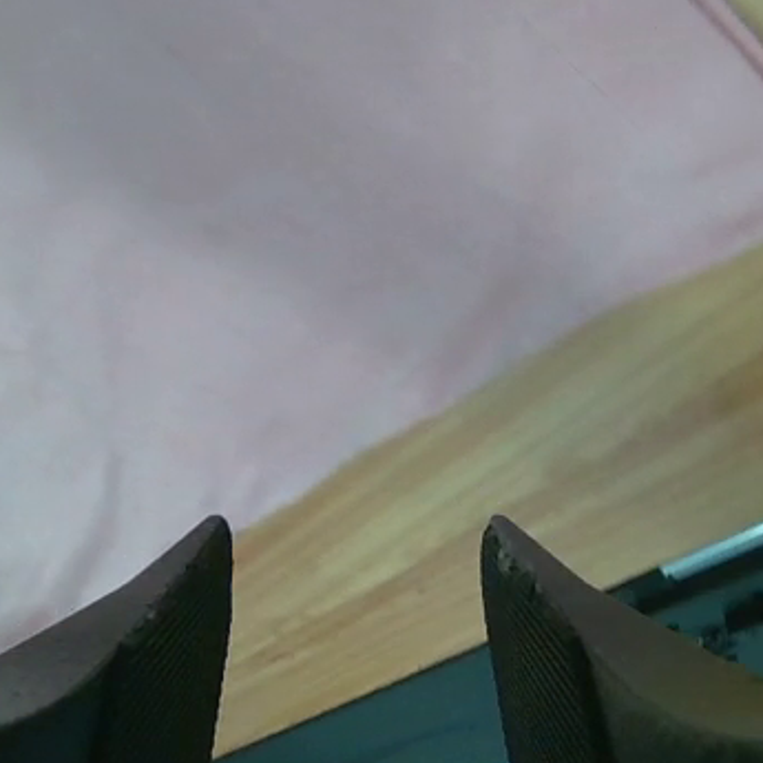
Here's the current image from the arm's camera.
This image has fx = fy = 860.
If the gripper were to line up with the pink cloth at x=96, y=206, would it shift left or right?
I'd say left.
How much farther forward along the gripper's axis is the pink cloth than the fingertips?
Approx. 101 mm.
